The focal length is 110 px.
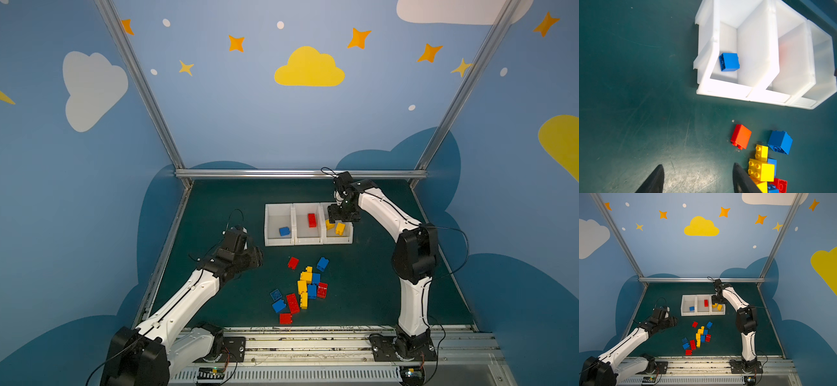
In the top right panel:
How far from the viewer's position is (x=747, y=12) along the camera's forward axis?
239 millimetres

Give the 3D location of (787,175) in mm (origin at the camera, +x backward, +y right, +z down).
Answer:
(-301, 212, 198)

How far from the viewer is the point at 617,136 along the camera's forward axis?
0.466 feet

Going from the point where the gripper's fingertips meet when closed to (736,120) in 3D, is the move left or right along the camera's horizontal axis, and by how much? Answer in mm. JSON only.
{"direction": "right", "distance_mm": 70}

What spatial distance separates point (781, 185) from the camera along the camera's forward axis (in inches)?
10.05

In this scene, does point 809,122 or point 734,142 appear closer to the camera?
point 734,142

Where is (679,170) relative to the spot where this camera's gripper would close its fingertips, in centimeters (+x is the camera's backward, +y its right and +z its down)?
(-8.4, -3.9, 6.1)

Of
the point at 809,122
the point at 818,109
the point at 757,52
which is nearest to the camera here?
the point at 757,52

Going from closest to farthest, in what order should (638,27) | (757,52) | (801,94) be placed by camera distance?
(638,27) < (757,52) < (801,94)

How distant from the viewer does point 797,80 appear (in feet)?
0.863

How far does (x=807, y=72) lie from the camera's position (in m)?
0.251

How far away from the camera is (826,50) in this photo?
32.3cm

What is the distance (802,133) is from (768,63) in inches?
11.33

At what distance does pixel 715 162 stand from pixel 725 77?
0.165 metres

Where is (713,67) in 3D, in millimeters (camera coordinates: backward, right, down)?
(-156, 6, -38)

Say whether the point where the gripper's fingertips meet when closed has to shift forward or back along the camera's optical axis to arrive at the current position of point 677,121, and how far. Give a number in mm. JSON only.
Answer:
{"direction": "forward", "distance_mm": 94}

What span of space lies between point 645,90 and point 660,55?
6.3 centimetres

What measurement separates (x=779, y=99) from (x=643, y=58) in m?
0.286

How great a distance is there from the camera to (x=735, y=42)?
0.271m

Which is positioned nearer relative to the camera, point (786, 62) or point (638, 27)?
point (638, 27)

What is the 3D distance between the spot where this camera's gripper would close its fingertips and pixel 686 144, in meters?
0.102

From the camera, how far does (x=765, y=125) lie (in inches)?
11.22

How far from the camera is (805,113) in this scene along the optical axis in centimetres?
37.5

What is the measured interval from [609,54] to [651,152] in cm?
15.3

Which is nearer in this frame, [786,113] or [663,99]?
[663,99]

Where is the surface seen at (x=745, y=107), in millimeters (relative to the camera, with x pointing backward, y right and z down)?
(-262, 85, 26)

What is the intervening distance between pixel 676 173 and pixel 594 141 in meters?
0.127
